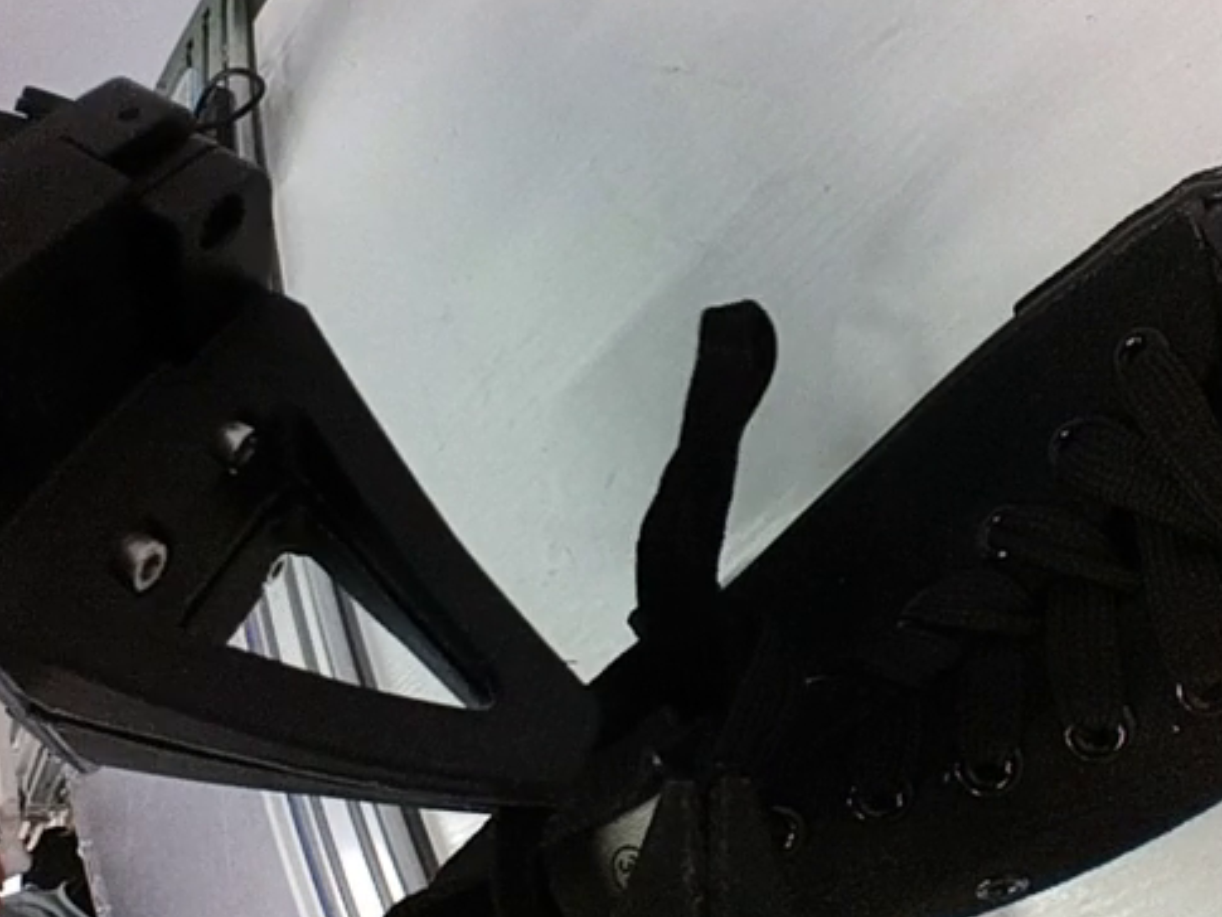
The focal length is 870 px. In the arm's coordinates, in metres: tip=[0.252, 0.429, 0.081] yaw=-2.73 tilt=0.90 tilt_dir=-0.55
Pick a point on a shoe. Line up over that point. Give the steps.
Shoe: at (1215, 497)
Spot straight below the gripper: (852, 759)
Gap right in the picture ≈ 0.053 m
Gap up in the picture ≈ 0.035 m
Picture right, in the arm's axes = (cos(yaw), sin(yaw)) = (cos(-2.73), sin(-2.73)) = (-0.916, -0.400)
Picture up, in the arm's axes = (-sin(yaw), cos(yaw)) = (0.400, -0.916)
Move = gap right × picture right + gap up × picture up = 0.053 × (-0.916, -0.400) + 0.035 × (0.400, -0.916) = (-0.035, -0.053) m
Goal = tip + move = (0.252, 0.429) + (-0.035, -0.053) = (0.217, 0.376) m
Distance to move = √((-0.035)² + (-0.053)²) = 0.064 m
Lined up already (within 0.02 m)? 0.064 ≥ 0.02, so no
